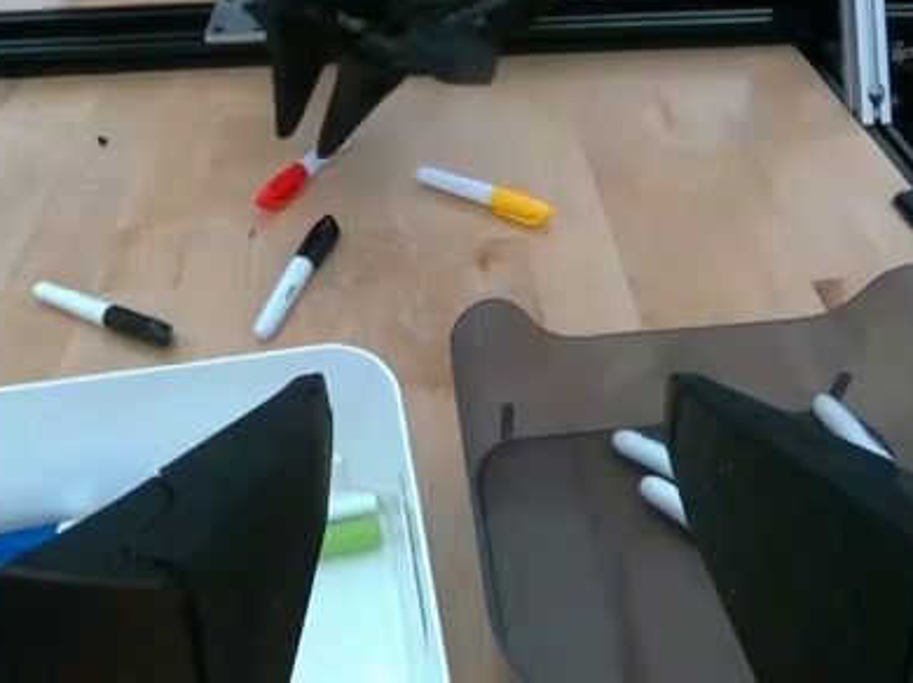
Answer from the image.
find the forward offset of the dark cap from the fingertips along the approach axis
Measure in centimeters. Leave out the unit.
29.3

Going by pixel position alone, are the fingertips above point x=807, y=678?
yes

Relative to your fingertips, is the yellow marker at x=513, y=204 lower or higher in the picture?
higher

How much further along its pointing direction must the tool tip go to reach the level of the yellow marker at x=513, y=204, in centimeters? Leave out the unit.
31.6

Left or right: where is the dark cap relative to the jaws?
left

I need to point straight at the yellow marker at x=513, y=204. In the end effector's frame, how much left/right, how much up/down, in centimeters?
right by 4.0 / down by 5.6

